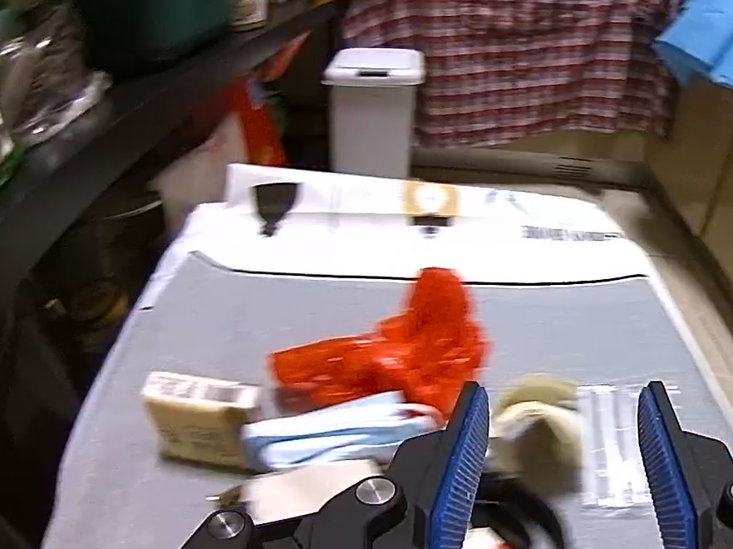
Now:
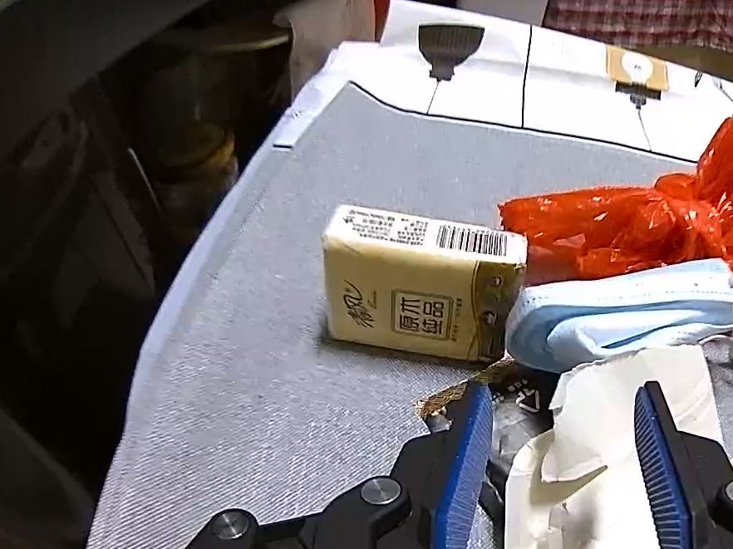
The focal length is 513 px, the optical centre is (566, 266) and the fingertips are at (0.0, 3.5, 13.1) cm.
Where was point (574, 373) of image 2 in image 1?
[262, 481]
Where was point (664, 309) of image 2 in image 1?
[340, 434]
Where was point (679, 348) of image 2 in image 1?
[339, 463]
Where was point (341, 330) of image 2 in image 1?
[168, 450]
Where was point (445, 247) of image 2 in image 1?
[207, 399]
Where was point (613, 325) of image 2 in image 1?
[300, 448]
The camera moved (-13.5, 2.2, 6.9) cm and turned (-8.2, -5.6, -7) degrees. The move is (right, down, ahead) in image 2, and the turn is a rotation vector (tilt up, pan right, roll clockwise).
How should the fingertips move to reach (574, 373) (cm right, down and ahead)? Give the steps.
In image 1: (262, 481)
Lens distortion: too large to triangulate
Estimated depth ≈ 14.8 cm
Right of the camera = (x - centre x) · depth / focal length = (574 - 566) · 14.8 / 513 = 0.2 cm
Down from the camera = (y - centre y) · depth / focal length = (373 - 266) · 14.8 / 513 = 3.1 cm
Offset = (right, down, depth) - fingertips = (0.2, 3.1, 14.8) - (0.0, 3.5, 13.1) = (0.2, -0.4, 1.7) cm
Would the fingertips close on that exact spot? no
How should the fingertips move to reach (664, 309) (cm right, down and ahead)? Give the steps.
In image 1: (340, 434)
Lens distortion: too large to triangulate
Estimated depth ≈ 17.9 cm
Right of the camera = (x - centre x) · depth / focal length = (664 - 566) · 17.9 / 513 = 3.4 cm
Down from the camera = (y - centre y) · depth / focal length = (309 - 266) · 17.9 / 513 = 1.5 cm
Offset = (right, down, depth) - fingertips = (3.4, 1.5, 17.9) - (0.0, 3.5, 13.1) = (3.4, -2.0, 4.8) cm
Would the fingertips close on that exact spot? no
